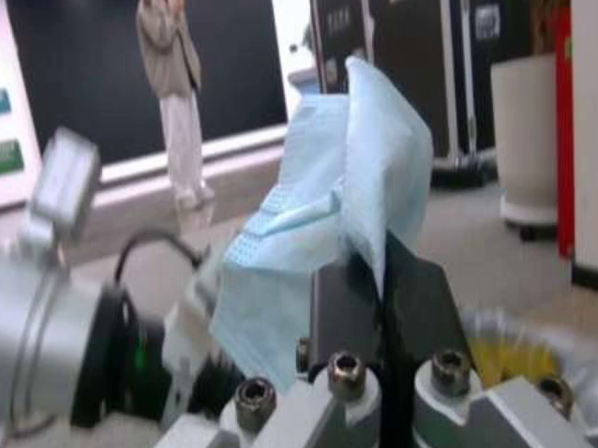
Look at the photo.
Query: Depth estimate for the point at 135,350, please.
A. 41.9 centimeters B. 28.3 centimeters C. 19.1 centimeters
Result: B
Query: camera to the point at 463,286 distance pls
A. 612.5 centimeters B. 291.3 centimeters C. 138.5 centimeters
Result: C
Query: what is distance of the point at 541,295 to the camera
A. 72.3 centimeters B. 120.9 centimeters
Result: B
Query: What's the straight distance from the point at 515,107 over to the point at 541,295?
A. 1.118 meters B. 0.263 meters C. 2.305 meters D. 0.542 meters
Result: D
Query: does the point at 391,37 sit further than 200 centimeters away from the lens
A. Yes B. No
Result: A
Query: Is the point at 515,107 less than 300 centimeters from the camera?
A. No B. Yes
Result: B
